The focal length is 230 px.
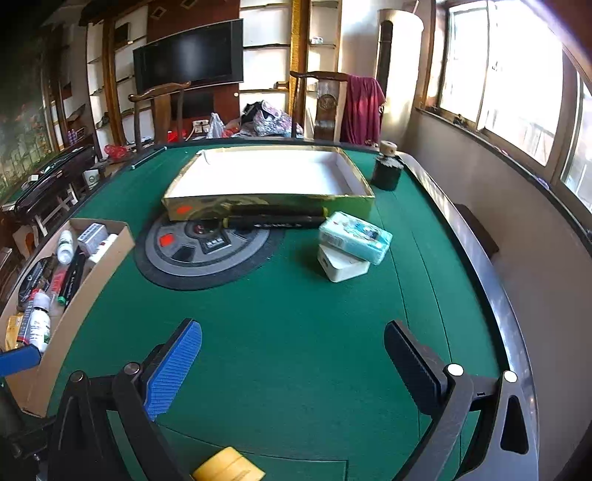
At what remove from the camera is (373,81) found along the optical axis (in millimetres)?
842

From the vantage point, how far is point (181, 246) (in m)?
0.278

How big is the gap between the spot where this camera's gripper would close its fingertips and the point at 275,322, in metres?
0.087

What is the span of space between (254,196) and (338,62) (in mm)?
1968

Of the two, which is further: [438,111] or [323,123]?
[438,111]

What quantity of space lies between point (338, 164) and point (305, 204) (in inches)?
8.55

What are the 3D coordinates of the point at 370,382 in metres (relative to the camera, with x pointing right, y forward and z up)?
(0.068, 0.167, -0.111)

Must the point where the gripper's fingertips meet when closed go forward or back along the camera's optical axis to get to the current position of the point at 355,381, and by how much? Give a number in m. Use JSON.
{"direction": "forward", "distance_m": 0.040}

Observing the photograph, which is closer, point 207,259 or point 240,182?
point 207,259

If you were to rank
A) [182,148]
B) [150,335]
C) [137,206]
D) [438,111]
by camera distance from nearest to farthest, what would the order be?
[150,335] → [137,206] → [182,148] → [438,111]

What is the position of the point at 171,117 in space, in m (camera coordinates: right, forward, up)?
(-1.295, 1.861, 1.478)

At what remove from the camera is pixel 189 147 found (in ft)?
1.959

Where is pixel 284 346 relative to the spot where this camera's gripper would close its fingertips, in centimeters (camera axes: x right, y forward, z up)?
(-0.8, 6.4, -4.5)

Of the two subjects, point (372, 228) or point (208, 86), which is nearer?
point (372, 228)

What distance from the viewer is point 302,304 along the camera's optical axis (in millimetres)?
226

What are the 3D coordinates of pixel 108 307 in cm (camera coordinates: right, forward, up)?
(-22.2, 20.3, -6.3)

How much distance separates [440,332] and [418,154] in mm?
1832

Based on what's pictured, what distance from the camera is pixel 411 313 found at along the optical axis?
217 millimetres

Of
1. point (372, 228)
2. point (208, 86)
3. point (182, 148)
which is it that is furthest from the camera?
point (208, 86)

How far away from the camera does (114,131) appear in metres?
1.821

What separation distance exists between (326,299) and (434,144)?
169.3 cm

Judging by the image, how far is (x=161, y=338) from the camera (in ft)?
0.615

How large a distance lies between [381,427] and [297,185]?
378 millimetres

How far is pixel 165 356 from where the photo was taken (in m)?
0.072

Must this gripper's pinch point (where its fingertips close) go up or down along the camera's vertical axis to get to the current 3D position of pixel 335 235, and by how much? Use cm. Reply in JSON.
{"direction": "up", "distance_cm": 5.8}

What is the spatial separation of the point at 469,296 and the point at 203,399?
0.326 meters

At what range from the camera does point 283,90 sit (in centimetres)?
170.1
